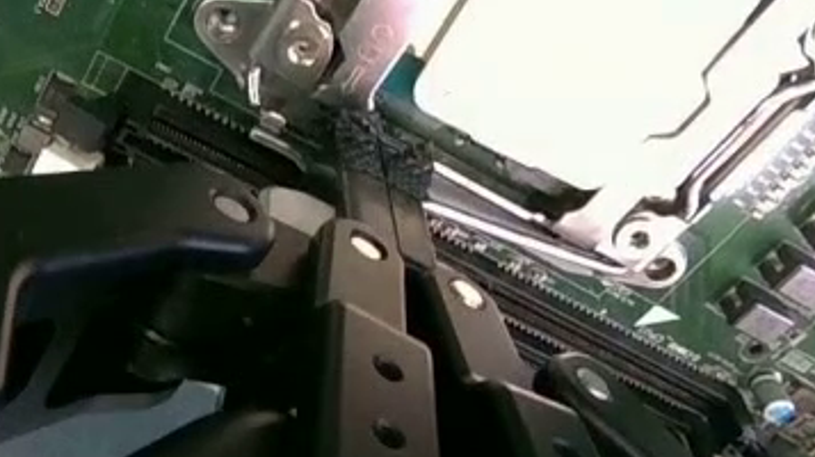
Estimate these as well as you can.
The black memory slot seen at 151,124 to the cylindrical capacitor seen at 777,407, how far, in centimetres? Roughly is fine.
Around 14 cm, point to point.
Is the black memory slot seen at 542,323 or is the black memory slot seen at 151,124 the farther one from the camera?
That would be the black memory slot seen at 542,323.
